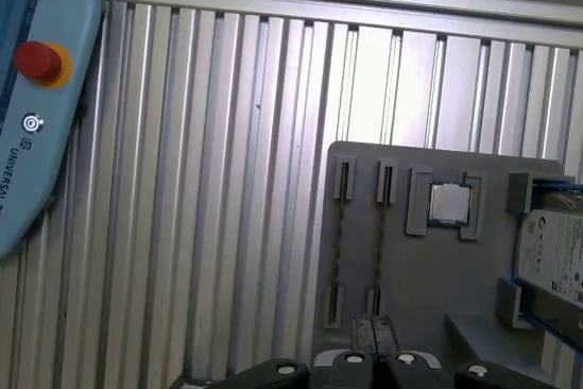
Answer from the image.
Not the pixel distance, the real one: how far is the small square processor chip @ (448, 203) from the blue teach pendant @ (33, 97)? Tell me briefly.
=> I get 0.355 m.
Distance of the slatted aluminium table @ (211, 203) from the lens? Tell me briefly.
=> About 0.375 m.
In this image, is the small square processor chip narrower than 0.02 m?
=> No
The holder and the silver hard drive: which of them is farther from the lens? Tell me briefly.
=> The holder, I'd say.
